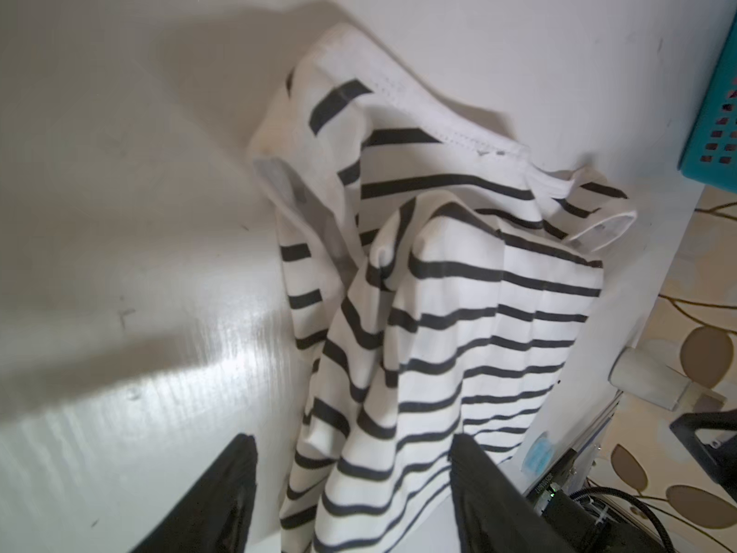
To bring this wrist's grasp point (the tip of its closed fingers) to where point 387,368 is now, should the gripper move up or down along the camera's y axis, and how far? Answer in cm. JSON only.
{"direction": "up", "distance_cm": 2.3}

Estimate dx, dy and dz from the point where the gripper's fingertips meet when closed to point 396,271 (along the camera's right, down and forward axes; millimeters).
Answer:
(14, -52, 3)

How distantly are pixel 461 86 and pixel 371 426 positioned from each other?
0.130 m

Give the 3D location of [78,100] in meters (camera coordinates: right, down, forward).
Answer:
(-0.068, -0.038, 0.068)

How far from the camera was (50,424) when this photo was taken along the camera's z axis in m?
0.087

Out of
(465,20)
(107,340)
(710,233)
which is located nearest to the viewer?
(107,340)

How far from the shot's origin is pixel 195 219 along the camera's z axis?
9.1 centimetres

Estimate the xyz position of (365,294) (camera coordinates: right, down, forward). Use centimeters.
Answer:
(-0.1, 0.5, 9.7)

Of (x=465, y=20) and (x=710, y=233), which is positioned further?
(x=710, y=233)

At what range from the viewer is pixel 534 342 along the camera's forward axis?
0.194 m

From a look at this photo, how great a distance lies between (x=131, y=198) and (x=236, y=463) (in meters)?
0.072

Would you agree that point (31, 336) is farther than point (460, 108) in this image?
No

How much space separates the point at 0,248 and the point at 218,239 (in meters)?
0.049

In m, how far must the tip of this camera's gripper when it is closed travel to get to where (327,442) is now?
0.025

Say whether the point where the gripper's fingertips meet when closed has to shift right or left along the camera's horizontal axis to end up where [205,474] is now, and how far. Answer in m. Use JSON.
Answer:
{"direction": "left", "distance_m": 0.034}

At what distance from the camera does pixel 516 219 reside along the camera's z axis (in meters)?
0.170

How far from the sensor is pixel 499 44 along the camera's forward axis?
5.35 inches

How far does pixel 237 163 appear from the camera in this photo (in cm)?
9.3

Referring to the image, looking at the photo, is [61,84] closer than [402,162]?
Yes

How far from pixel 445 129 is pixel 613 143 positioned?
19.1 cm

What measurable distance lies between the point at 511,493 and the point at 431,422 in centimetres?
6.5

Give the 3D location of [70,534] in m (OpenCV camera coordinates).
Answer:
(-0.103, 0.083, 0.101)

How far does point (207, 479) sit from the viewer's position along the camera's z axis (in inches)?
2.79

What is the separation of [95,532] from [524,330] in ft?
0.681

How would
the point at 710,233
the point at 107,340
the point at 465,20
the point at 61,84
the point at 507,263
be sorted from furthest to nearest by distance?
the point at 710,233 → the point at 507,263 → the point at 465,20 → the point at 107,340 → the point at 61,84

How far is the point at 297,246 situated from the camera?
10.6 cm

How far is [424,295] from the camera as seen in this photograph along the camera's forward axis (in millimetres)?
100
